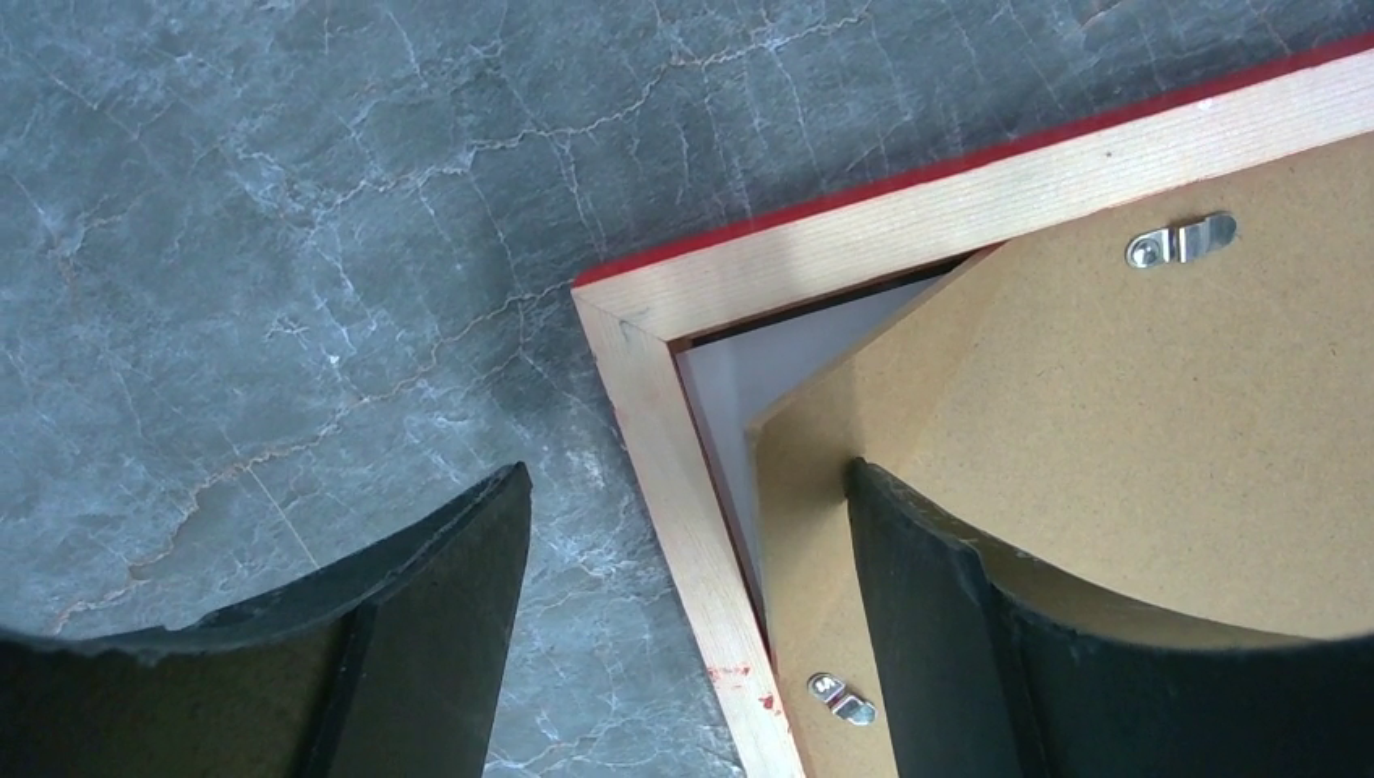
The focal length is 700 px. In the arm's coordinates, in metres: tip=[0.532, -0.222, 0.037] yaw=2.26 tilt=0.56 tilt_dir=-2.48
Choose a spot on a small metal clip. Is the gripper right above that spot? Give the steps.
Small metal clip: at (1175, 243)
Where the gripper would land: (689, 474)
Gap right in the image ≈ 0.105 m
Gap up in the image ≈ 0.048 m
Image right, in the arm's axes = (cos(yaw), sin(yaw)) = (cos(2.26), sin(2.26)) = (-0.636, 0.772)
Image up, in the arm's axes = (-sin(yaw), cos(yaw)) = (-0.772, -0.636)
Move = gap right × image right + gap up × image up = 0.105 × (-0.636, 0.772) + 0.048 × (-0.772, -0.636) = (-0.104, 0.051) m
New position = tip + move = (0.532, -0.222) + (-0.104, 0.051) = (0.428, -0.171) m
Distance to move = √((-0.104)² + 0.051²) = 0.116 m
Lined up (within 0.02 m)? 0.116 ≥ 0.02, so no
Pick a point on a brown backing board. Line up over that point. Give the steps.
Brown backing board: at (1113, 406)
Where the gripper would land: (689, 474)
Gap right in the image ≈ 0.100 m
Gap up in the image ≈ 0.010 m
Image right, in the arm's axes = (cos(yaw), sin(yaw)) = (cos(2.26), sin(2.26)) = (-0.636, 0.772)
Image up, in the arm's axes = (-sin(yaw), cos(yaw)) = (-0.772, -0.636)
Move = gap right × image right + gap up × image up = 0.100 × (-0.636, 0.772) + 0.010 × (-0.772, -0.636) = (-0.071, 0.071) m
New position = tip + move = (0.532, -0.222) + (-0.071, 0.071) = (0.461, -0.151) m
Distance to move = √((-0.071)² + 0.071²) = 0.100 m
Already lined up (within 0.02 m)? 0.100 ≥ 0.02, so no
